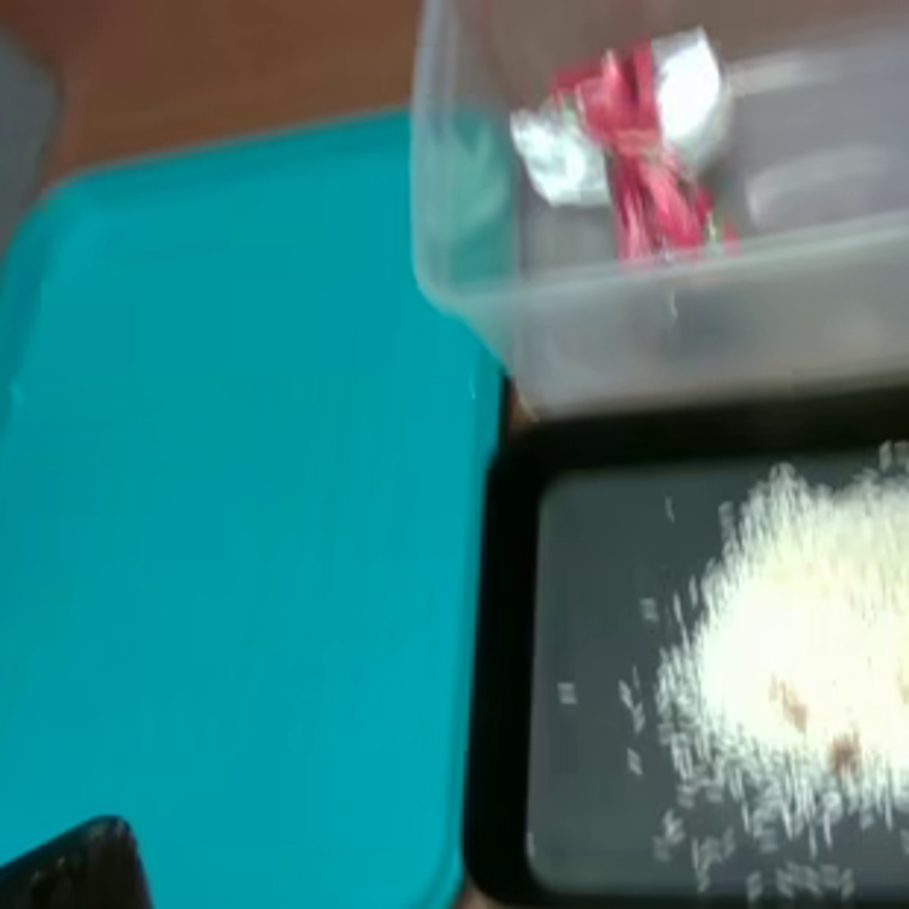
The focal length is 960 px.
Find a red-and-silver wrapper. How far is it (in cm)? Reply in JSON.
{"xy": [620, 142], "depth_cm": 40.7}
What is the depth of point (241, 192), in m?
0.531
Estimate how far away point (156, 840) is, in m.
0.397
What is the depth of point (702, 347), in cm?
37.0
